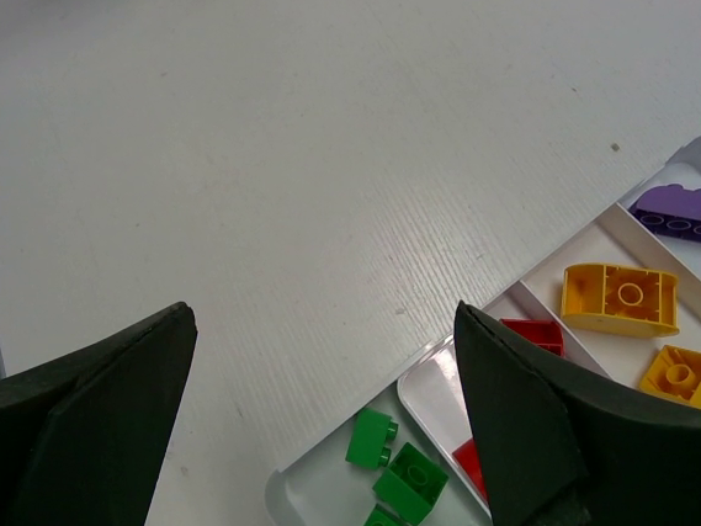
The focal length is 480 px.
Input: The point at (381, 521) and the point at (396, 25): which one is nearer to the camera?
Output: Pretty sure it's the point at (381, 521).
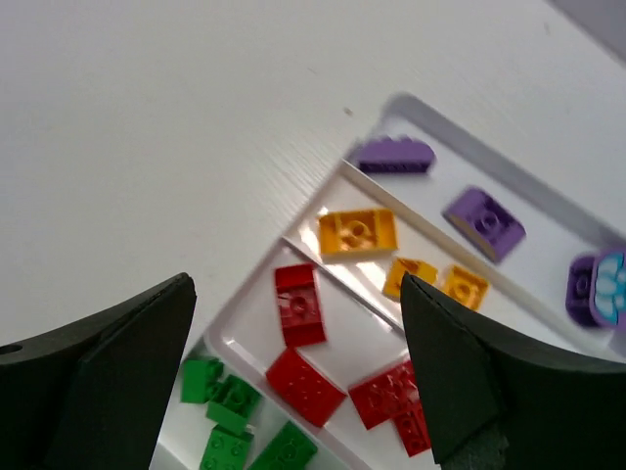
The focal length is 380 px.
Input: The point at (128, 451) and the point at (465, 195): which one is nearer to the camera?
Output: Pretty sure it's the point at (128, 451).
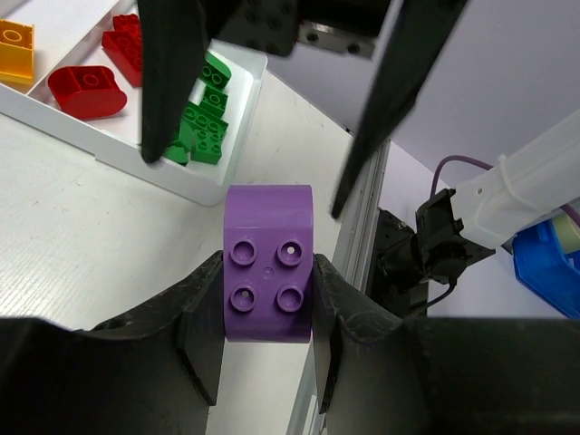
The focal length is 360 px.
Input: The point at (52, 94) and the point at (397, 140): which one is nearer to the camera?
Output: Pretty sure it's the point at (52, 94).
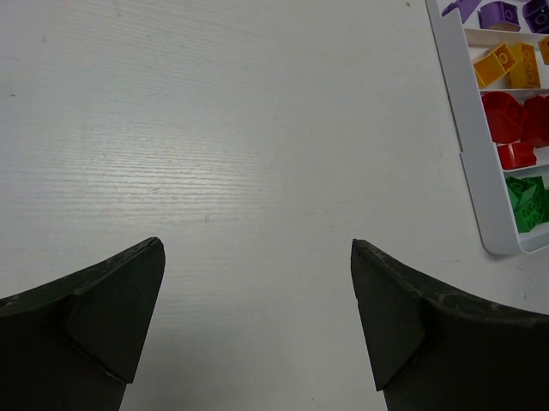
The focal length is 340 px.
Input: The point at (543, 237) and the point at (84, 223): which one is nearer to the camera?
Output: Pretty sure it's the point at (84, 223).
